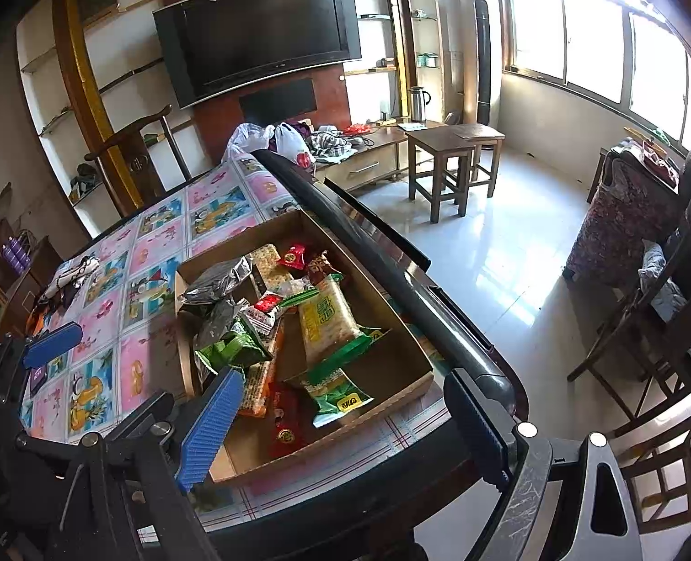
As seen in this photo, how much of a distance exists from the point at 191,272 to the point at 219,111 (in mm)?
1545

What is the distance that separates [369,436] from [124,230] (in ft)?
2.545

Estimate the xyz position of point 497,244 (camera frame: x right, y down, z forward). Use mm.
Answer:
(867, -214, 1426)

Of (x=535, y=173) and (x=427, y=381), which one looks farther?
(x=535, y=173)

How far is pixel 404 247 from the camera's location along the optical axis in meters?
0.442

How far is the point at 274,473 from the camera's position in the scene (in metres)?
0.197

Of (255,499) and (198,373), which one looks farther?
(198,373)

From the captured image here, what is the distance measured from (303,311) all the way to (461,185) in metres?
1.584

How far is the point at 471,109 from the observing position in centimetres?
216.7

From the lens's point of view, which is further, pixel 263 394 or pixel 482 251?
pixel 482 251

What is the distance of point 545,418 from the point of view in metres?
0.767

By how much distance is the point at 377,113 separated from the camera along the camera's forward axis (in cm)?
205.2

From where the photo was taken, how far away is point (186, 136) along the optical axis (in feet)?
4.525

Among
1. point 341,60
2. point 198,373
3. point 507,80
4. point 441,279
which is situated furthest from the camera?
point 507,80

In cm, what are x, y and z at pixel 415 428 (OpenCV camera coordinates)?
(6.1, 12.7, 21.2)

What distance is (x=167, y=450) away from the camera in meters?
0.059

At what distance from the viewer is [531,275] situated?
124.3 cm

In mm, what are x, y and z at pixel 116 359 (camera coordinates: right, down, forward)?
(-336, 112, 297)

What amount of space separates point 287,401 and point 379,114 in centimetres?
240.4

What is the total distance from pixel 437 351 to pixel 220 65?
1.742 meters

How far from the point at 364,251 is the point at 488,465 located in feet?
1.042

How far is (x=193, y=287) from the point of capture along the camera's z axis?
28.0 cm

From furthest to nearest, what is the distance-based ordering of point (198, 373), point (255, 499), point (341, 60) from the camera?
point (341, 60)
point (198, 373)
point (255, 499)
